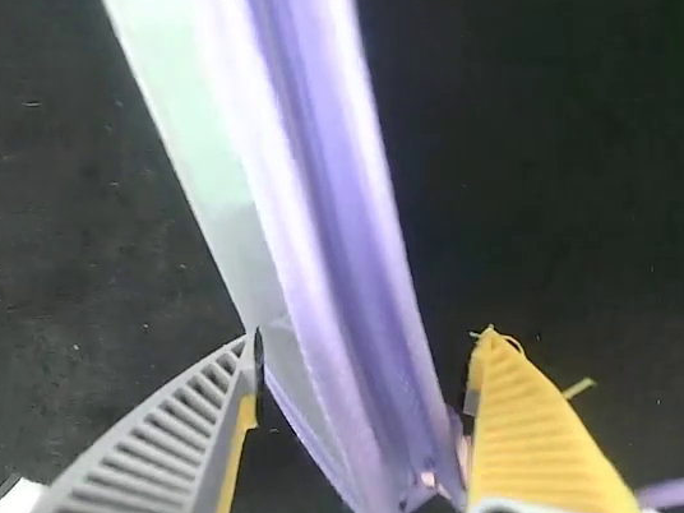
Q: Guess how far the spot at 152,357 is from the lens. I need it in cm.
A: It's 23.2 centimetres away.
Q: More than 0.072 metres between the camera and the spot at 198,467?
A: yes
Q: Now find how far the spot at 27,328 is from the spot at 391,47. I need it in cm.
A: Somewhere around 17.2 centimetres.
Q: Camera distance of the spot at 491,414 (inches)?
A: I'd estimate 4.1 inches.
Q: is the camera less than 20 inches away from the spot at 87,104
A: yes
